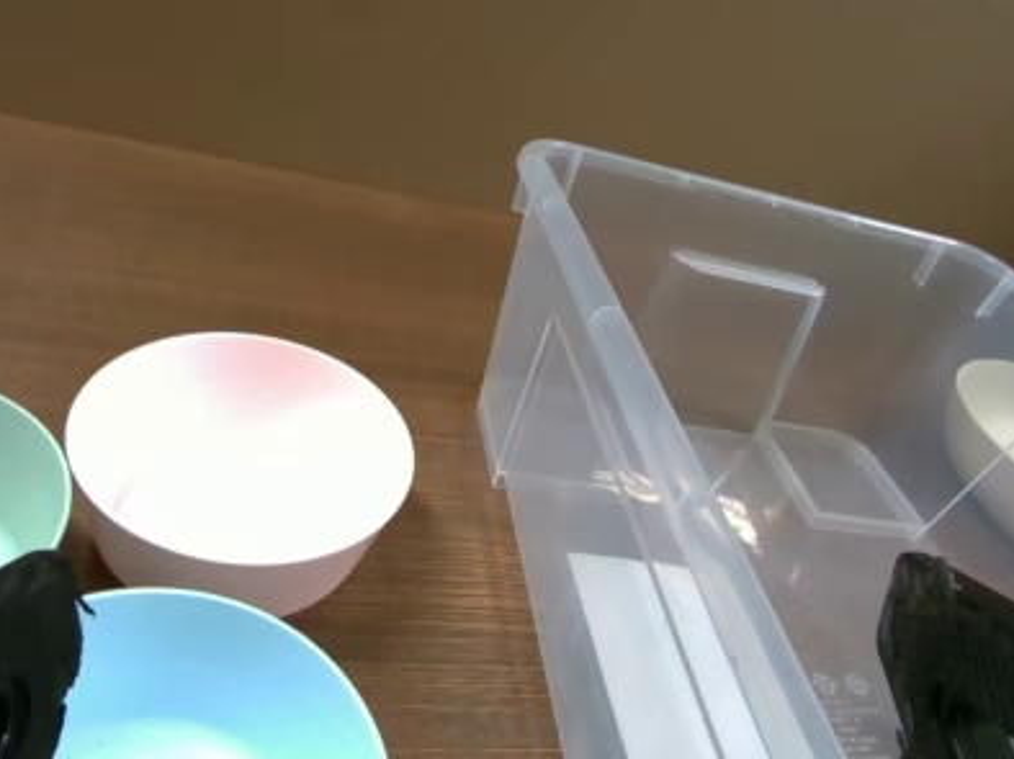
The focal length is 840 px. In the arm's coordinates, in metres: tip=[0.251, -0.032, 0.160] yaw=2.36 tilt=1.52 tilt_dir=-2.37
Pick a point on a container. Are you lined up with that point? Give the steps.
Container: pixel (755, 433)
Where the gripper would land, going straight down: below the image
Error right in the image ≈ 0.213 m
Error up in the image ≈ 0.313 m
Image right, in the arm's axes = (cos(yaw), sin(yaw)) = (cos(2.36), sin(2.36)) = (-0.710, 0.704)
Image up, in the arm's axes = (-sin(yaw), cos(yaw)) = (-0.704, -0.710)
Move = error right × image right + error up × image up = 0.213 × (-0.710, 0.704) + 0.313 × (-0.704, -0.710) = (-0.372, -0.072) m
Goal = tip + move = (0.251, -0.032) + (-0.372, -0.072) = (-0.121, -0.104) m
Distance to move = √((-0.372)² + (-0.072)²) = 0.379 m
Lined up (within 0.02 m)? 0.379 ≥ 0.02, so no
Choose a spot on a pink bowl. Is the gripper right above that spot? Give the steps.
Pink bowl: pixel (240, 448)
Where the gripper would land, going straight down: below the image
Error right in the image ≈ -0.054 m
Error up in the image ≈ 0.203 m
Image right, in the arm's axes = (cos(yaw), sin(yaw)) = (cos(2.36), sin(2.36)) = (-0.710, 0.704)
Image up, in the arm's axes = (-sin(yaw), cos(yaw)) = (-0.704, -0.710)
Move = error right × image right + error up × image up = -0.054 × (-0.710, 0.704) + 0.203 × (-0.704, -0.710) = (-0.105, -0.182) m
Goal = tip + move = (0.251, -0.032) + (-0.105, -0.182) = (0.146, -0.214) m
Distance to move = √((-0.105)² + (-0.182)²) = 0.210 m
Lined up (within 0.02 m)? 0.210 ≥ 0.02, so no
